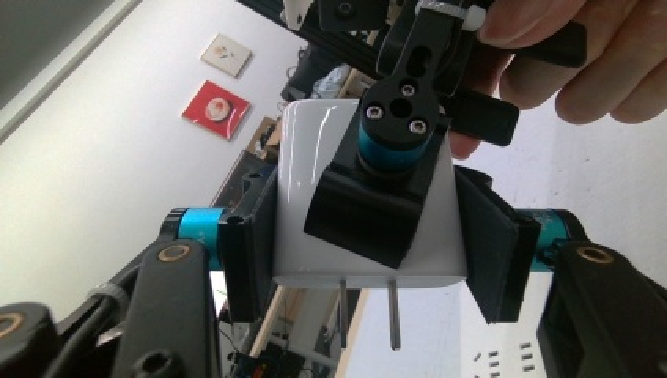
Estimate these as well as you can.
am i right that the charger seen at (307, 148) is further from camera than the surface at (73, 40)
No.
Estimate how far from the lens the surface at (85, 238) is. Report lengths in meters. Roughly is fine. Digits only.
2.70
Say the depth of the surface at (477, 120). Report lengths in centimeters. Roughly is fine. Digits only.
13
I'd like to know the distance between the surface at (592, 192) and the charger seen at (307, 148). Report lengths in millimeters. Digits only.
254
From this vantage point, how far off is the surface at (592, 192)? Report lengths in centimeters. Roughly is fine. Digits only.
24
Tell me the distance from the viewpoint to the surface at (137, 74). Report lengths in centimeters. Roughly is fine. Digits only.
311
